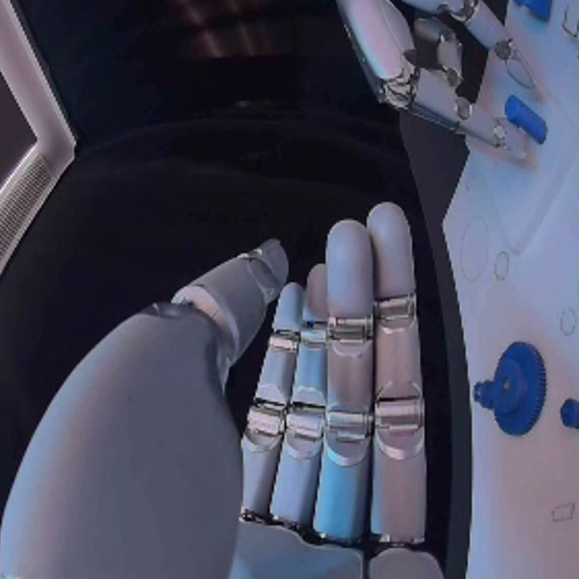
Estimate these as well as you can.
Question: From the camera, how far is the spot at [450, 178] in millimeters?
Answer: About 417 millimeters from the camera.

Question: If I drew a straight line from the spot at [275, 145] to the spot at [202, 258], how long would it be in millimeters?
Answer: Roughly 436 millimeters.

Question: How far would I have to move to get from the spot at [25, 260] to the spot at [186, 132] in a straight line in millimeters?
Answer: Straight line: 870 millimeters.

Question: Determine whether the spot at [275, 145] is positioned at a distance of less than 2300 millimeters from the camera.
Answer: yes

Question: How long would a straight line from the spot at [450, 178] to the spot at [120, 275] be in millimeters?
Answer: Around 841 millimeters, point to point.

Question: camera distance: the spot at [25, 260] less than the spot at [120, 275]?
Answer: no

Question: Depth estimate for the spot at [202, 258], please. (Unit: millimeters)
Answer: The depth is 736 millimeters.

